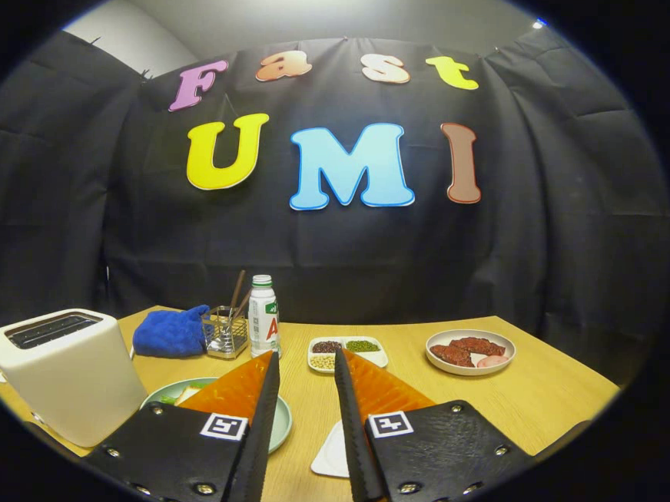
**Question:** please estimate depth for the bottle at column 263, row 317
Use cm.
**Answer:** I'd estimate 44.3 centimeters.

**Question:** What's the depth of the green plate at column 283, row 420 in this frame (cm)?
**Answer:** It's 25.1 centimeters away.

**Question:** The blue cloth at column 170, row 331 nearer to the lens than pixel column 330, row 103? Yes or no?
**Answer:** yes

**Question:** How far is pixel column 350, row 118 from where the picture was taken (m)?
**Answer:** About 0.704 meters from the camera.

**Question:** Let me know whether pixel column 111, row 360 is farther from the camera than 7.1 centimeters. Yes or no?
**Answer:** yes

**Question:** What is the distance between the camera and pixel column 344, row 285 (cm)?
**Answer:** 71.9 centimeters.

